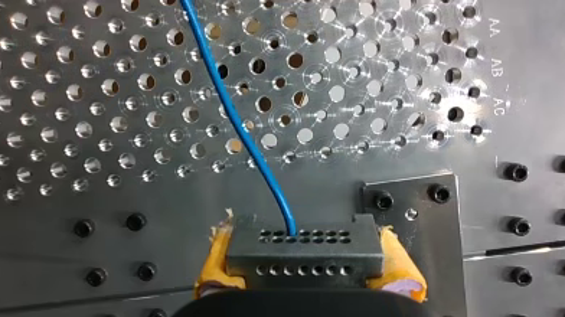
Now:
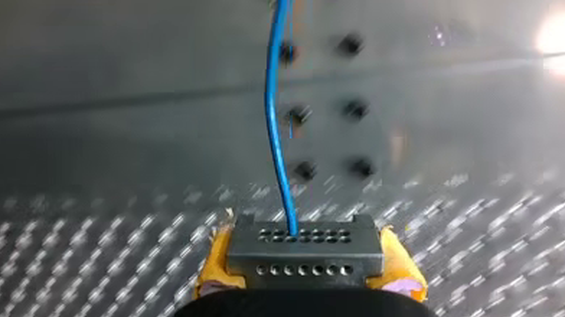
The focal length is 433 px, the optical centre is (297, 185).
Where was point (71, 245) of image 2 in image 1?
out of view
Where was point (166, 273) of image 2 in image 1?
out of view
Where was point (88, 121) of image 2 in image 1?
out of view
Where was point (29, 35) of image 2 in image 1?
out of view
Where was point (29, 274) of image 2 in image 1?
out of view
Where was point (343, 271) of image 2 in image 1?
moved
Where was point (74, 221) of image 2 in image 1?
out of view
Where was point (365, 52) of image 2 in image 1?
[155, 279]
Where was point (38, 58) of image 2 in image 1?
out of view
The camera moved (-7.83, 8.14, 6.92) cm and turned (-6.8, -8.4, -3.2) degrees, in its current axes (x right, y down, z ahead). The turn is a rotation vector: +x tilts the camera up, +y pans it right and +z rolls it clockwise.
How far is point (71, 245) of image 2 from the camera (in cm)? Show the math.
Same point in image 1: out of view, so can't triangulate
Depth ≈ 26.9 cm
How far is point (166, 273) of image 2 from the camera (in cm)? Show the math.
Same point in image 1: out of view, so can't triangulate
Depth ≈ 26.2 cm
